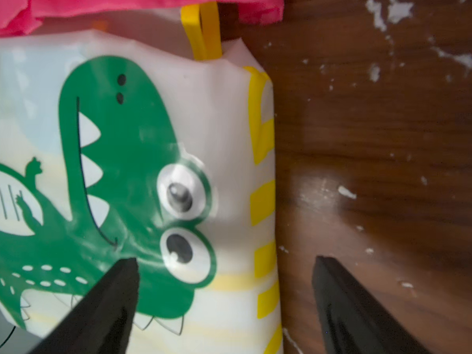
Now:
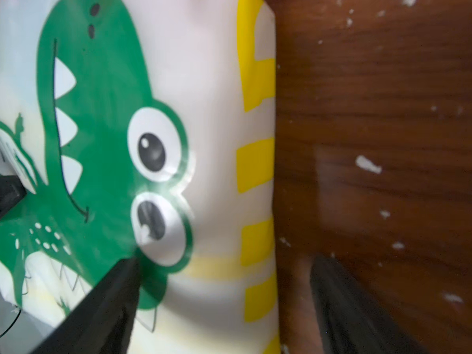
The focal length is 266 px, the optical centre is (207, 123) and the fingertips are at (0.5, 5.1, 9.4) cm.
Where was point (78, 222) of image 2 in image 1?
[106, 251]
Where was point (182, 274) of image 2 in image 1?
[207, 288]
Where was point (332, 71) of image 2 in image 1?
[318, 122]
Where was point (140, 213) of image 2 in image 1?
[168, 243]
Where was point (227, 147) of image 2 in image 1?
[243, 192]
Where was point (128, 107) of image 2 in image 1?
[157, 161]
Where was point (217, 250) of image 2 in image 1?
[236, 268]
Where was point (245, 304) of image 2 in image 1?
[257, 306]
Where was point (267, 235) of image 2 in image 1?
[272, 253]
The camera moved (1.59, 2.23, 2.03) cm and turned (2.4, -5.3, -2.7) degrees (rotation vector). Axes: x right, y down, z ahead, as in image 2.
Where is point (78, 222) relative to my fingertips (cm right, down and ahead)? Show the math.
Match in image 1: (106, 251)
Lens distortion: small
With the camera's turn undone = (106, 251) rotated by (-2.4, 5.3, 2.7) degrees = (125, 256)
Disparity in x = 125 - 78 = 47 px
Pixels from centre = 125 - 207 = -82 px
Depth = (focal length * move right - pixels from centre * move ahead) / disparity = (266 * 1.59 - (-82) * 2.03) / 47 = (422.94 - (-166.46)) / 47 = 589.4 / 47 = 12.5 cm
Right of the camera ~ -6.1 cm
Down from the camera ~ 4.4 cm
Offset = (right, down, depth) - fingertips = (-6.1, 4.4, 12.5) - (0.5, 5.1, 9.4) = (-6.6, -0.7, 3.1) cm
Would closing now pinch that exact spot? no
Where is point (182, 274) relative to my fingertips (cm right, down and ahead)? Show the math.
Match in image 1: (207, 288)
Lens distortion: small
With the camera's turn undone = (207, 288) rotated by (-2.4, 5.3, 2.7) degrees = (224, 305)
Disparity in x = 224 - 182 = 42 px
Pixels from centre = 224 - 207 = 17 px
Depth = (focal length * move right - pixels from centre * move ahead) / disparity = (266 * 1.59 - 17 * 2.03) / 42 = (422.94 - 34.51) / 42 = 388.43 / 42 = 9.2 cm
Right of the camera ~ -0.9 cm
Down from the camera ~ 4.9 cm
Offset = (right, down, depth) - fingertips = (-0.9, 4.9, 9.2) - (0.5, 5.1, 9.4) = (-1.4, -0.2, -0.2) cm
Would closing now pinch that exact spot? yes
